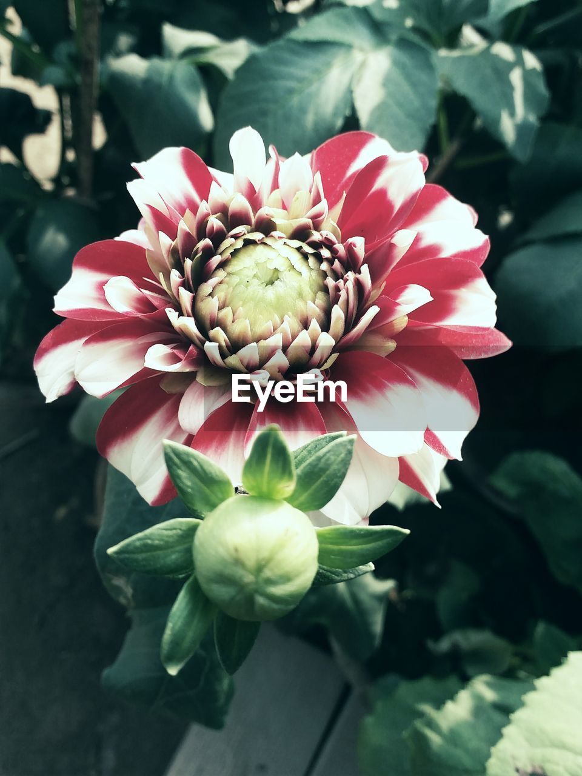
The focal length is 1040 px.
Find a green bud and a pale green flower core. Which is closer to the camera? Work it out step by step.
Green bud: at (256, 556), depth ≈ 18.4 cm
Pale green flower core: at (270, 286), depth ≈ 21.4 cm
Comparison: 18.4 < 21.4
Answer: green bud
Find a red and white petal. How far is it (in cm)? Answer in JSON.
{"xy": [142, 438], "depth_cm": 21.4}
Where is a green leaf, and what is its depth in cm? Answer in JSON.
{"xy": [122, 527], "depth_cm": 25.2}
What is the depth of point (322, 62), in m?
0.307
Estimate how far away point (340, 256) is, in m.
0.215
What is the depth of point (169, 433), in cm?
21.3
